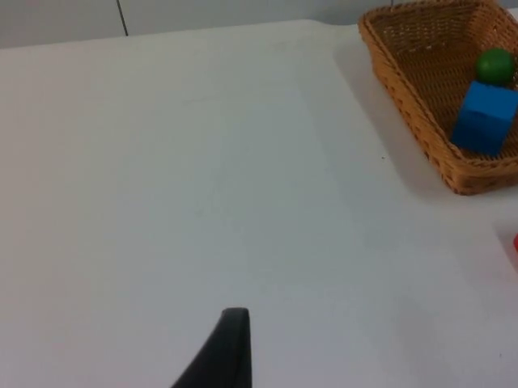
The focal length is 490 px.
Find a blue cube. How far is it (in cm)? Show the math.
Position in the image: (488, 109)
Endpoints: (474, 150), (496, 86)
Size in pixels = sqrt((496 - 474)**2 + (150 - 86)**2) = 68 px
True size ~ 6.9 cm
Depth = focal length * true size / size in pixels = 490 * 6.9 / 68 = 49.7 cm
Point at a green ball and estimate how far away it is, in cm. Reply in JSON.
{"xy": [495, 62], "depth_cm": 58.2}
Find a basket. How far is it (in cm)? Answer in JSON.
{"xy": [425, 44], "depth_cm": 66.4}
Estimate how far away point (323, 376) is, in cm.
39.9
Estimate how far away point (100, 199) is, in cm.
52.9
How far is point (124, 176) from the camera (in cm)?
55.0
